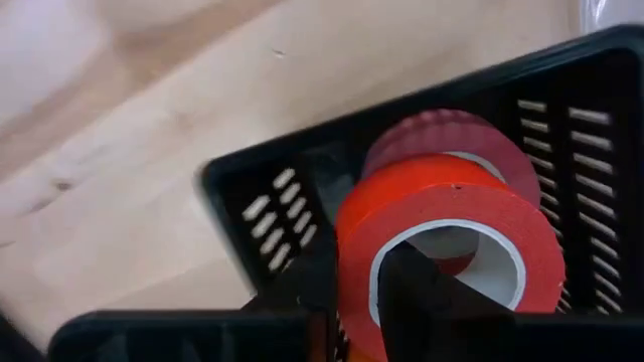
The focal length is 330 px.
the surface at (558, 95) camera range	91 millimeters
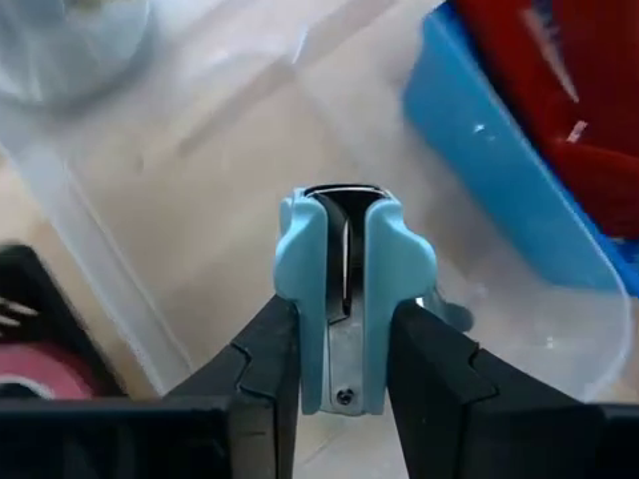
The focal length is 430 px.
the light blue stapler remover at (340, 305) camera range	93 millimeters
